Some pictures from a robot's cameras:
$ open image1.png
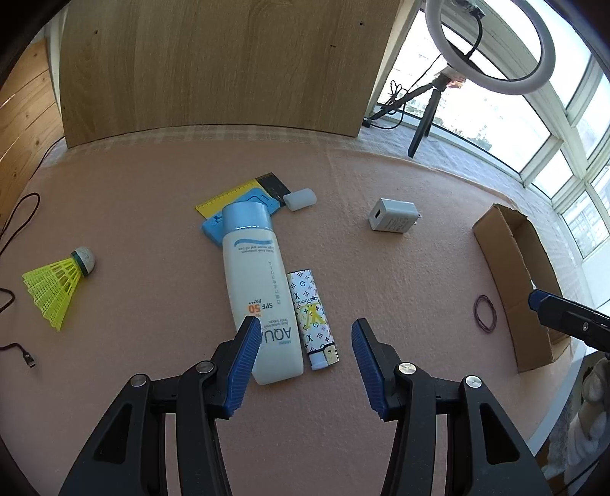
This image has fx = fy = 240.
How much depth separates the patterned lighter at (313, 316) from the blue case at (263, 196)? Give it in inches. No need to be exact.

2

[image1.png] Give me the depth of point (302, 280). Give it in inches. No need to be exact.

8

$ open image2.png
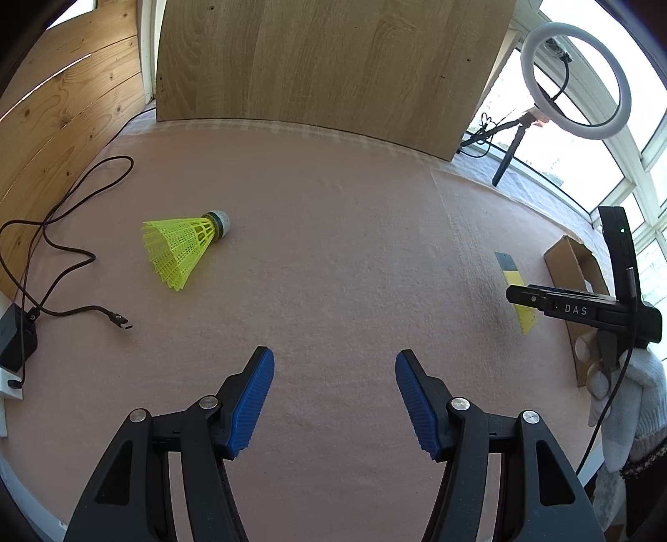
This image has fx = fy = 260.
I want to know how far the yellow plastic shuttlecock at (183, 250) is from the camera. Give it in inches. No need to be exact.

6

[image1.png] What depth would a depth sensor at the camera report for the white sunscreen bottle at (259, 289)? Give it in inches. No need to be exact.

6

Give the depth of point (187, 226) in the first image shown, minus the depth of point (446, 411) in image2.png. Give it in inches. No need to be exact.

5

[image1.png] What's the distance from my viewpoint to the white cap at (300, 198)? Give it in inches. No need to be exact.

9

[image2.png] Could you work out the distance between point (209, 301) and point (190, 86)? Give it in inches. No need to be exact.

14

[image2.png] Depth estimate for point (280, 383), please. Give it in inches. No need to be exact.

7

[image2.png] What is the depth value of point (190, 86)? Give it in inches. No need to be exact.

11

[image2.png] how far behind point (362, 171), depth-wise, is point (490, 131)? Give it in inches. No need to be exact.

4

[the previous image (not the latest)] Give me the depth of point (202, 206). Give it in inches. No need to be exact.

9

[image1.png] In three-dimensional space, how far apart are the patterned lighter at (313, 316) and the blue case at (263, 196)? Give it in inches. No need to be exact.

5

